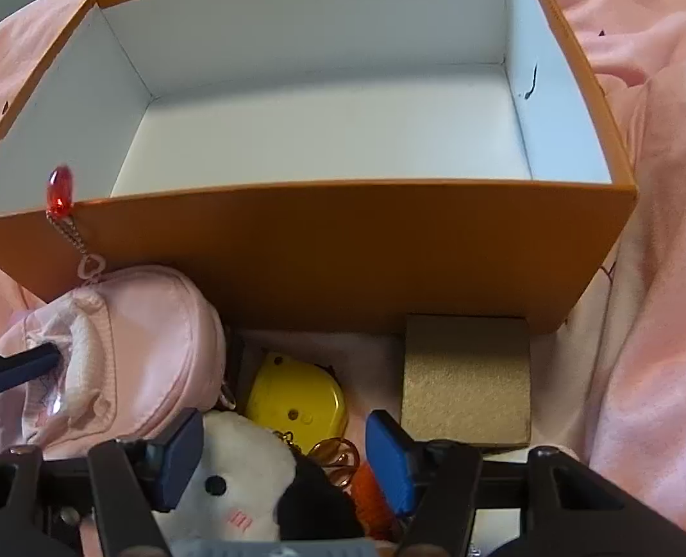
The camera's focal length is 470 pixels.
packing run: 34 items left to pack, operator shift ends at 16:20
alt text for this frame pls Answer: Gripper view of assorted small items in front of an empty box on pink cloth.
What depth would a depth sensor at the camera report for the orange box at (293,251) in cm? Answer in JSON. Answer: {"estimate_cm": 18.2}
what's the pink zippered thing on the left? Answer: a small pouch
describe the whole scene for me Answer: An open, empty box sits on pink fabric, with a few small items gathered in front of it. Those include a zippered pouch, a plush toy, a yellow gadget and a small gold box. Black gripper parts with blue pads show along the bottom and left edge.
From this vantage point, how far off is the gold glitter box at (467,381) in cm? Answer in JSON. Answer: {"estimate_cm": 20.1}
If I'm looking through this camera, how far away is the white plush toy at (242,470) in cm? Answer in JSON. Answer: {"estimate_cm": 15.3}
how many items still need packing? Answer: 34 items
